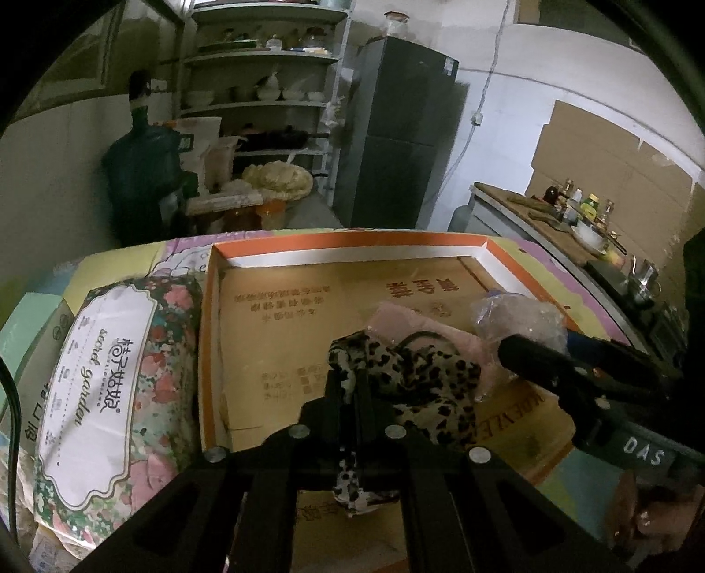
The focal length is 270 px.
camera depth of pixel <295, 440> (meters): 0.072
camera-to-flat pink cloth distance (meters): 0.173
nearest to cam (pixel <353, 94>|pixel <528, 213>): pixel <528, 213>
